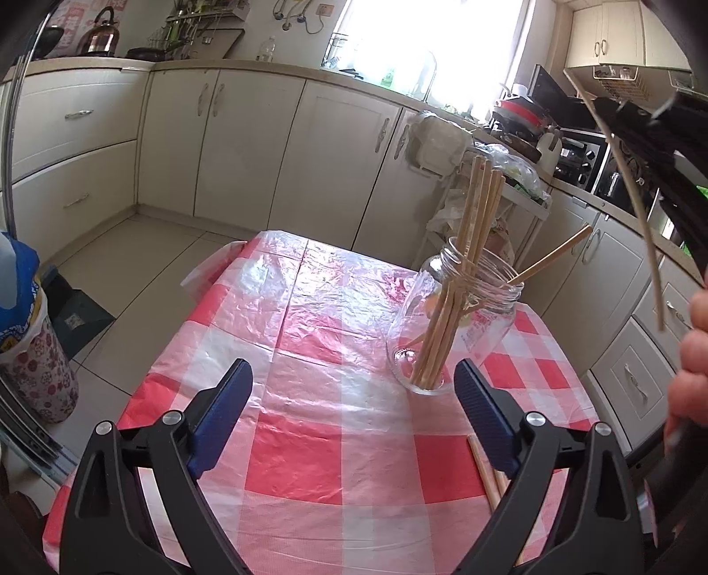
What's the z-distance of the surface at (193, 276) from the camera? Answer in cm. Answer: Somewhere near 37.8 centimeters.
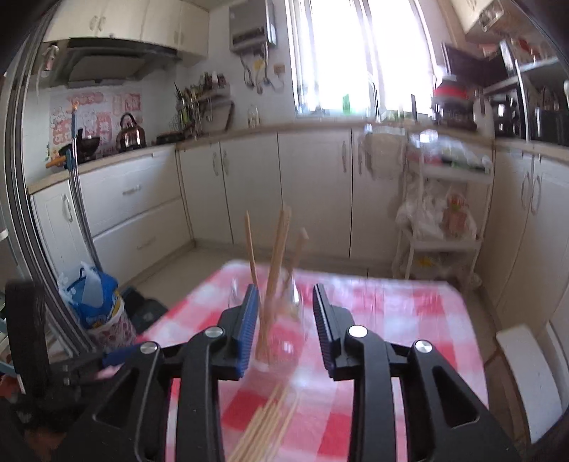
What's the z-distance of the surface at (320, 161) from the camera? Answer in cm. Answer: Somewhere near 100.6 centimeters.
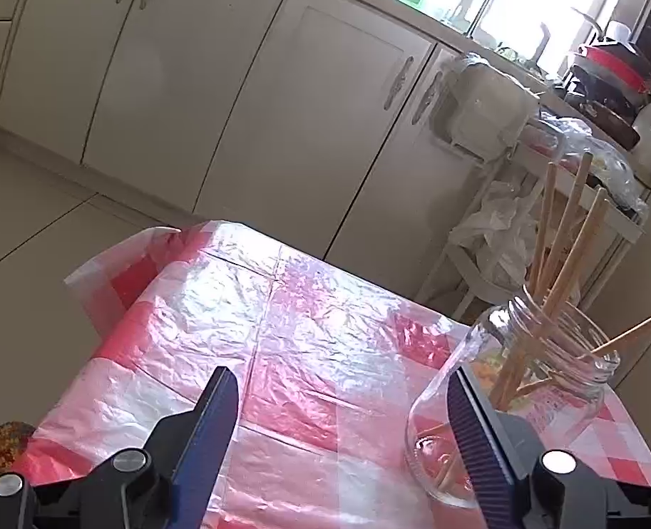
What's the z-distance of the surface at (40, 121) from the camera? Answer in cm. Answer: Somewhere near 102.5 centimeters.
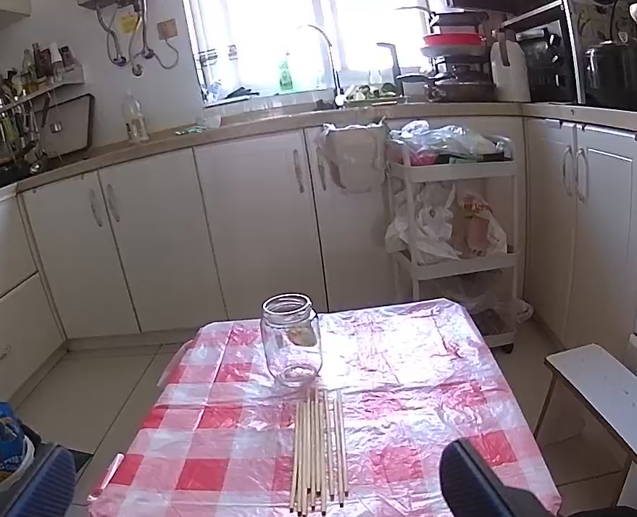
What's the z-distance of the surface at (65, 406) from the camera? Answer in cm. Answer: Somewhere near 131.2 centimeters.
